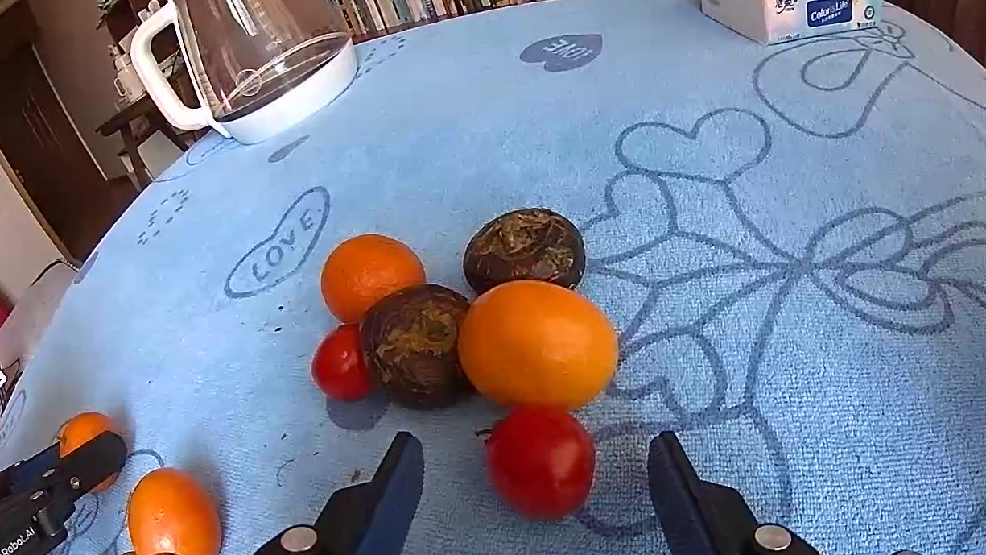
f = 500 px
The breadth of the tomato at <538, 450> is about 2.7 centimeters.
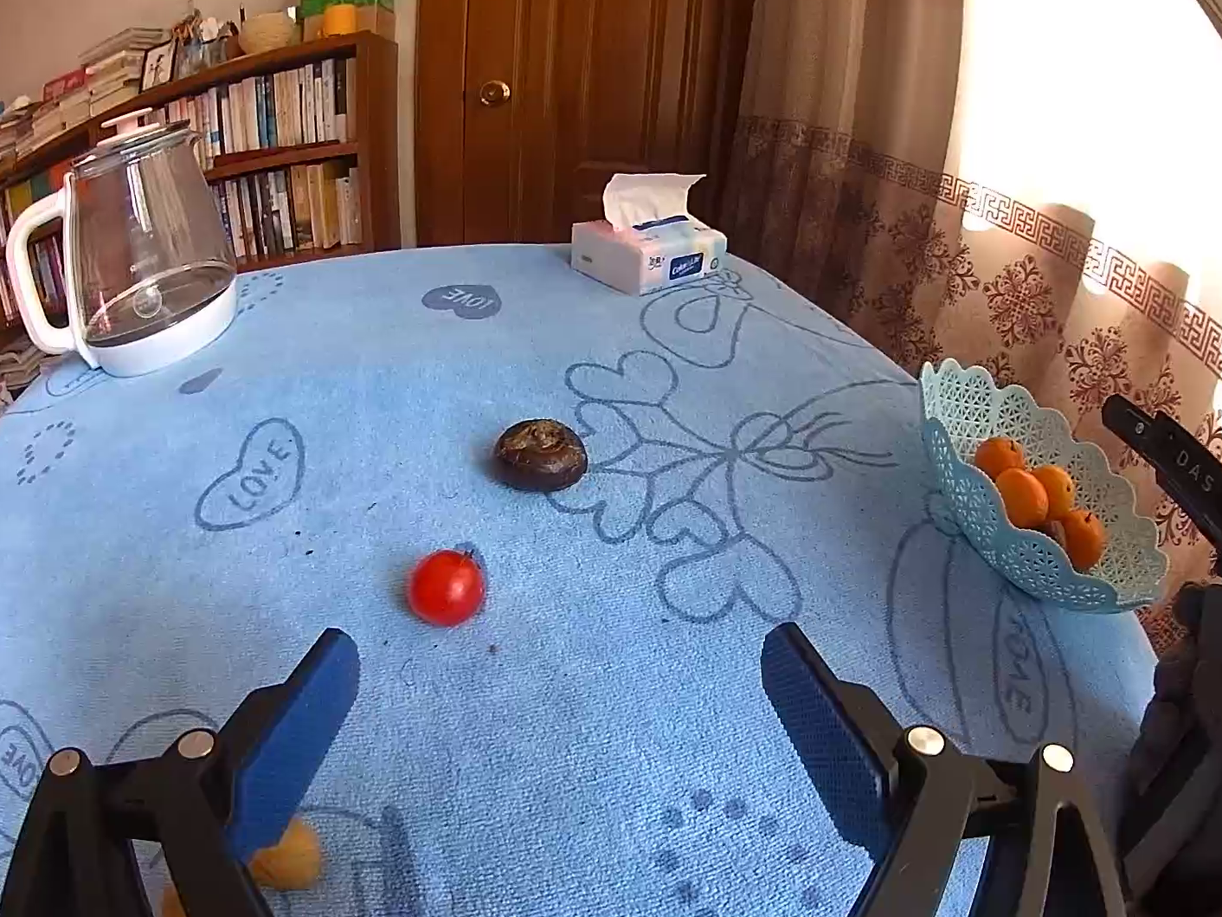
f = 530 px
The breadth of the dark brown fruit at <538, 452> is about 4.3 centimeters.
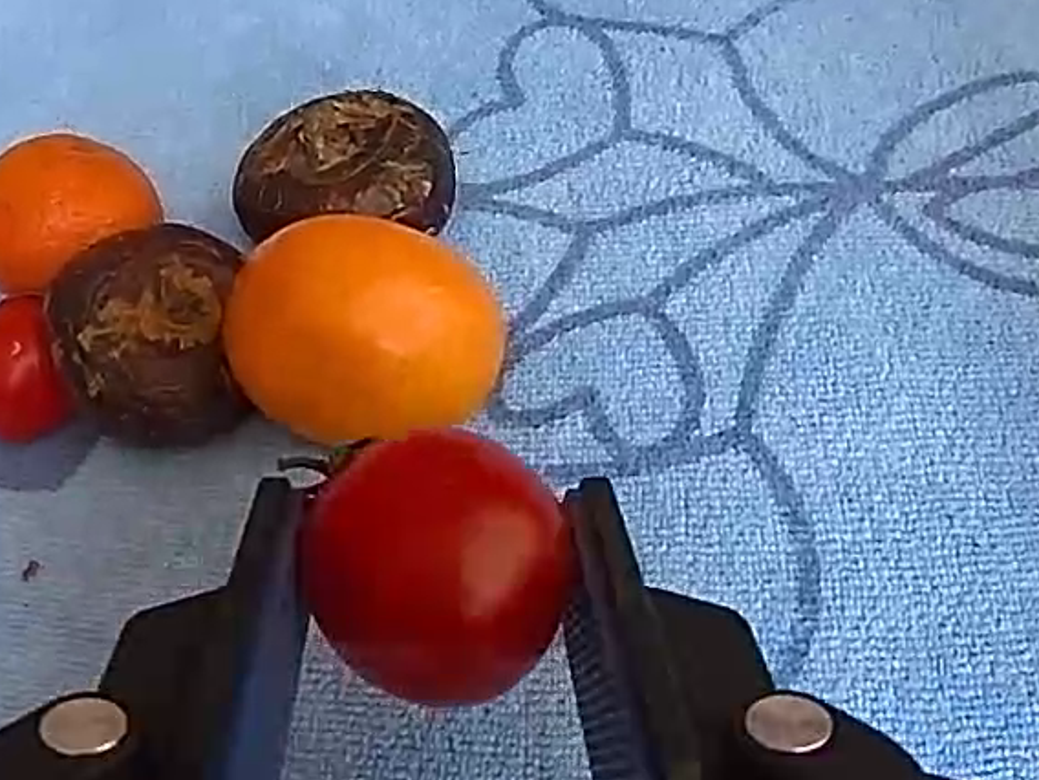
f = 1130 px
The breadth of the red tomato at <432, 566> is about 2.8 centimeters.
